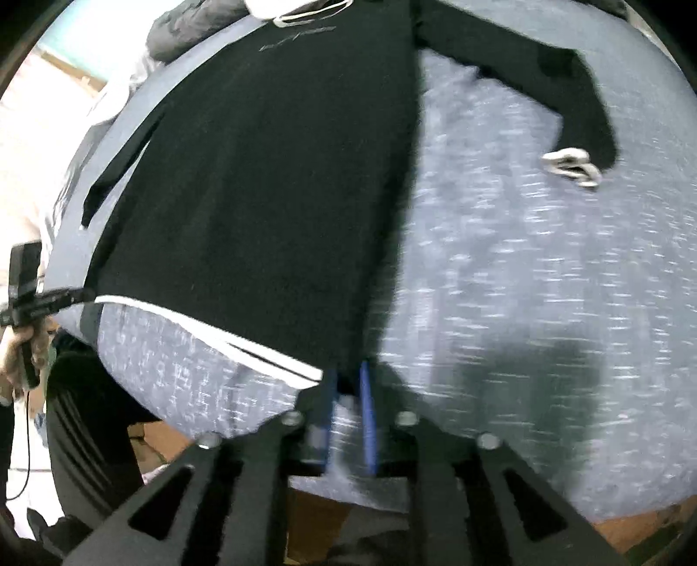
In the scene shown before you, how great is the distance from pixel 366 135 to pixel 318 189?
0.053 meters

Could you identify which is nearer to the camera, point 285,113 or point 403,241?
point 403,241

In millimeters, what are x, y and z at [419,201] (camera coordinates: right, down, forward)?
(43, -59, 149)

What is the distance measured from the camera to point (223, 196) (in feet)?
0.604

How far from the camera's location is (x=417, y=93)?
170 millimetres

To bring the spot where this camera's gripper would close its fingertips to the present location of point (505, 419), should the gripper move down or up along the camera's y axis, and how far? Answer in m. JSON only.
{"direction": "down", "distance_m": 0.021}

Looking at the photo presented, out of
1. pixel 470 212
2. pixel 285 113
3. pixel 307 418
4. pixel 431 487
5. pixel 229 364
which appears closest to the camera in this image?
pixel 431 487

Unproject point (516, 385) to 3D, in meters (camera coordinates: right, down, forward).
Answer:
(0.082, 0.042, 0.107)

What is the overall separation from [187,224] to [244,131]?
10.2cm

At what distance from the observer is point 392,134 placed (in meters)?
0.153

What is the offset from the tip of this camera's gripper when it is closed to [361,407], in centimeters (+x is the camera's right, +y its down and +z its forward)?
(0.6, 1.8, -0.1)

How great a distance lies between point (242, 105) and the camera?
223 millimetres

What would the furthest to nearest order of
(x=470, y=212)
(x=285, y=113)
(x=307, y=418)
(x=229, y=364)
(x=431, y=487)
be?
(x=285, y=113)
(x=229, y=364)
(x=470, y=212)
(x=307, y=418)
(x=431, y=487)

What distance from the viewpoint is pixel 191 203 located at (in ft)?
0.648

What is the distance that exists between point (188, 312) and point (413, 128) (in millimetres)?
207

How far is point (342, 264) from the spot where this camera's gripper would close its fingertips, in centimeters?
5.6

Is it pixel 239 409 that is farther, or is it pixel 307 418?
pixel 239 409

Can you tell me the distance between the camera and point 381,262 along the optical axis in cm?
14.4

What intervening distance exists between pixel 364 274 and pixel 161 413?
0.217m

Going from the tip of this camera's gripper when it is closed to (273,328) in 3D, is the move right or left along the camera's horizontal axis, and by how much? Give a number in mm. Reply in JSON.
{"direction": "left", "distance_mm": 41}

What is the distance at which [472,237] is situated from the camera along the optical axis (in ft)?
0.436

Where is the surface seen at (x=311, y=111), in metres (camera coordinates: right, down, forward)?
(-0.031, -0.159, 0.182)

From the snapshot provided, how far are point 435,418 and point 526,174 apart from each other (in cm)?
15.6

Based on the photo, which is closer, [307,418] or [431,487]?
[431,487]

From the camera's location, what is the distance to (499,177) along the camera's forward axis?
5.34 inches

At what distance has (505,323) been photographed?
0.381ft

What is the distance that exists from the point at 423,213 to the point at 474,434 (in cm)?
12.4
